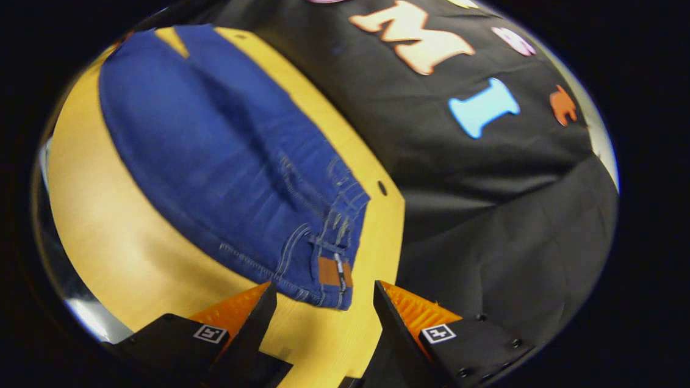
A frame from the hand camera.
Tell me how far it is between the surface at (308, 294) and the waist at pixel (336, 246). Answer in millimeters. Roughly is fine.
104 millimetres
How far away from the viewer does the waist at pixel (336, 246) sit in millimeters? Roughly is fine.
300 millimetres
How distant is the surface at (327, 108) from the surface at (197, 258) in millimeters? Roughly is fine.
565 millimetres
Out of the surface at (197, 258) and the surface at (327, 108), which is closer in?
the surface at (197, 258)
Using depth, how far is the surface at (325, 128) from the surface at (427, 71) in millimeters? Roughly is fine.
388 millimetres
